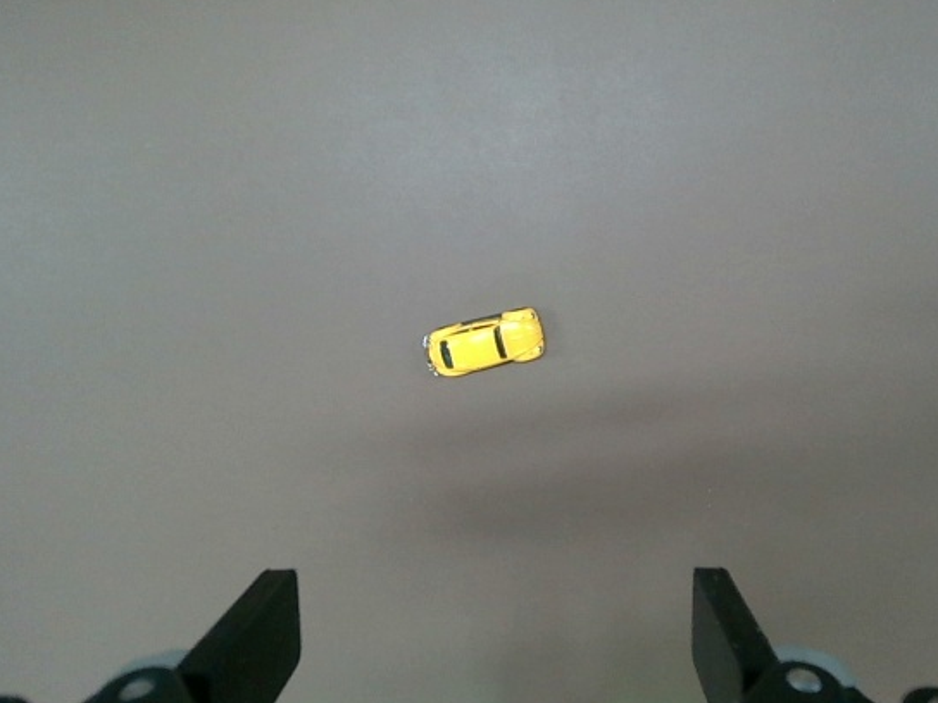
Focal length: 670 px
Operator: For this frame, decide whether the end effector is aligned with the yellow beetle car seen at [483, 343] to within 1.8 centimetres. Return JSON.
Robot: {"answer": false}
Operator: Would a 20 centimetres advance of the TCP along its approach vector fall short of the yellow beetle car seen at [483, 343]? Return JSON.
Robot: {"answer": true}
